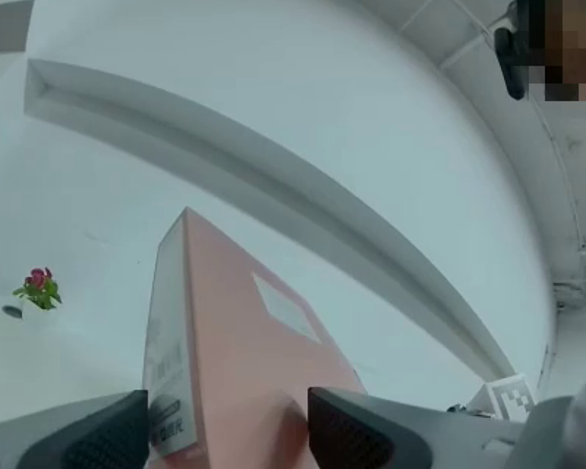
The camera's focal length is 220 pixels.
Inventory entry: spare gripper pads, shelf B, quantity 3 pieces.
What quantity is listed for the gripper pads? The listed quantity is 3 pieces.
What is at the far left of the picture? It is a small plant with dark pink flowers and green leaves.
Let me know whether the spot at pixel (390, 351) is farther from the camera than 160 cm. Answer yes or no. No
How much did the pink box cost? I can't tell the price of the pink box from the photo.
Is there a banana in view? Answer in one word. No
